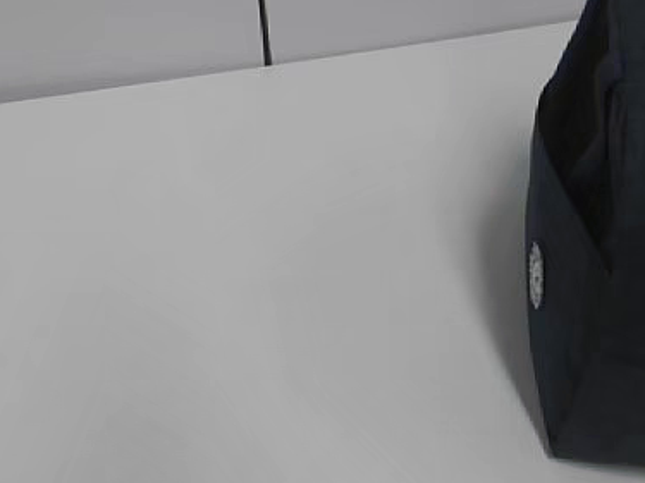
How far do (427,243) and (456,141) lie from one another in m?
0.11

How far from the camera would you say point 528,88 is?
0.64m

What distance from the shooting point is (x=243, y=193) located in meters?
0.57

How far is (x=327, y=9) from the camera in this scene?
0.68m

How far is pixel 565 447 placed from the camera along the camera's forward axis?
1.312 feet

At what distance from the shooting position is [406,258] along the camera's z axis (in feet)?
1.69

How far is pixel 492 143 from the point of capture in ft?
1.95

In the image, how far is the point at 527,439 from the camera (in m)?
0.42

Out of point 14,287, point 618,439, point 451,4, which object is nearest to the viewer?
point 618,439

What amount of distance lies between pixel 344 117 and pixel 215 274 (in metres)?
0.18

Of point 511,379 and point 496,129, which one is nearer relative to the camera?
point 511,379

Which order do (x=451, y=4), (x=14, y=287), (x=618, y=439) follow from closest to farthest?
(x=618, y=439)
(x=14, y=287)
(x=451, y=4)

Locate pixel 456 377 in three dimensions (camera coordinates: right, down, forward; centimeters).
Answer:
(7.1, 7.2, 45.2)

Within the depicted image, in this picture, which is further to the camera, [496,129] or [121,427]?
[496,129]

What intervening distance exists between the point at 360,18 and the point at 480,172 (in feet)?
0.64

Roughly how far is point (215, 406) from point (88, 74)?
0.34m

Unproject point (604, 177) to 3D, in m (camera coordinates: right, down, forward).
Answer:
(0.120, -0.027, 0.359)

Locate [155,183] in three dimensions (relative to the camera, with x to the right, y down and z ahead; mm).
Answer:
(-114, -40, 577)

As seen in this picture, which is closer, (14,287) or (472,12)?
(14,287)

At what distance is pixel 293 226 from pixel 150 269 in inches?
3.68

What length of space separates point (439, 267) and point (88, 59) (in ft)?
1.11

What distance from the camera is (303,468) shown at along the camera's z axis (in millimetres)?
416

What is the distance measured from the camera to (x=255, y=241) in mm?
533
